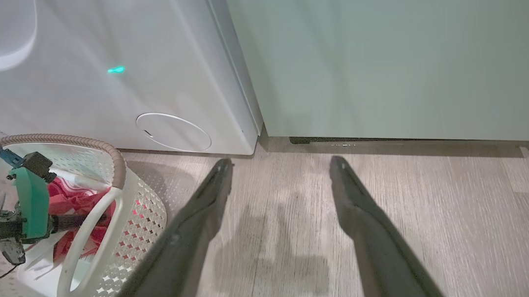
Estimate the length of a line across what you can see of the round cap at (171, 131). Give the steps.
Physical size: about 11.3 cm
Edges: (136, 119), (210, 145)
Size in pixels = sqrt((210 - 136)^2 + (145 - 119)^2) = 78 px
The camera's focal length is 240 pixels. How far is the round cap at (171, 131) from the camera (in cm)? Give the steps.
Distance = focal length * physical size / size in pixels = 240 * 11.3 / 78 = 34.8 cm
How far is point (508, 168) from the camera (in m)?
0.362
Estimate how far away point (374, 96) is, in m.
0.253
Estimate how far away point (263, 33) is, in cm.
20.3
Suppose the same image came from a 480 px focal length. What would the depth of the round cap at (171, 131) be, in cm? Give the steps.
Distance = focal length * physical size / size in pixels = 480 * 11.3 / 78 = 69.5 cm
